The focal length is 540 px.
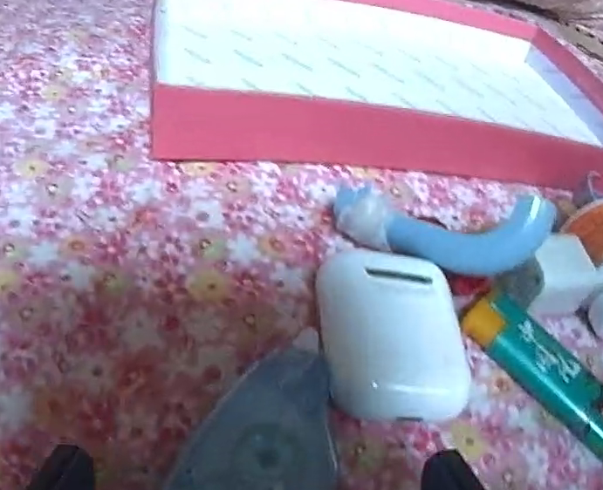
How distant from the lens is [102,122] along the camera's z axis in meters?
0.23

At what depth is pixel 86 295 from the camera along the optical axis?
0.16m

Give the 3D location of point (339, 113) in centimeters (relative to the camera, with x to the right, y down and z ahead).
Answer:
(1.5, -5.0, 19.9)

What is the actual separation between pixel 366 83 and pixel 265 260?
0.494 ft

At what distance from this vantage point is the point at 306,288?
6.88 inches

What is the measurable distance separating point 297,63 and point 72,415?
0.22m

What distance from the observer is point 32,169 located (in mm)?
194

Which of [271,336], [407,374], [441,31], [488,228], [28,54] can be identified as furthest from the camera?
[441,31]

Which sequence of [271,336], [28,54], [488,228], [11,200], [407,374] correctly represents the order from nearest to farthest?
[407,374] → [271,336] → [11,200] → [488,228] → [28,54]

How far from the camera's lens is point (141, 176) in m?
0.20

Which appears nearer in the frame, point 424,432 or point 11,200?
point 424,432

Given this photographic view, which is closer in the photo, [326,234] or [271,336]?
[271,336]

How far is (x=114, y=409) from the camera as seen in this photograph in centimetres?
13.2

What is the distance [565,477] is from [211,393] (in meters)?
0.11

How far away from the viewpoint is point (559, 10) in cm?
82.2

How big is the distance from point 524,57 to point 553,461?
0.34 metres

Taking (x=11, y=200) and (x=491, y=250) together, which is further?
(x=11, y=200)

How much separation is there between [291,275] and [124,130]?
4.03 inches

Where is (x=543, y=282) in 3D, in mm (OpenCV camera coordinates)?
(85, 11, 174)

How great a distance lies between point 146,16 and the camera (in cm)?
31.5

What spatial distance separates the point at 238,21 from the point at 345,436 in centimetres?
27.1

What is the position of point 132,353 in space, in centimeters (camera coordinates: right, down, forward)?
(-4.9, 3.1, 14.6)

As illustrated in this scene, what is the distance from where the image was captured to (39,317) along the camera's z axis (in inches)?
5.72
